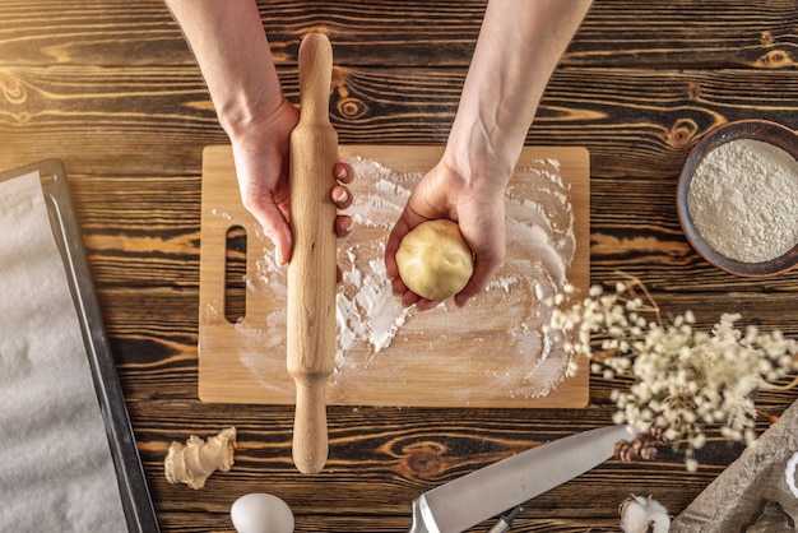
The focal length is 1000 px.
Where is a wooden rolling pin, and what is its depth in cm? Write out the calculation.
Location: (314, 255)
Edges: (310, 469), (314, 33)
Apparent span = √((314 − 310)² + (469 − 33)²) = 436 px
Actual span ≈ 36.4 cm
Depth = focal length × actual span ÷ apparent span = 1000 × 36.4 ÷ 436 = 83.5 cm
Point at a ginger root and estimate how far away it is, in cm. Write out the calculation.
Location: (199, 458)
Edges: (166, 474), (235, 441)
Apparent span = √((235 − 166)² + (474 − 441)²) = 76 px
Actual span ≈ 7.6 cm
Depth = focal length × actual span ÷ apparent span = 1000 × 7.6 ÷ 76 = 100.0 cm
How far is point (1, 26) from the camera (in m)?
1.038
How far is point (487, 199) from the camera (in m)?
0.909
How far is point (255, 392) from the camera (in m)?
1.006
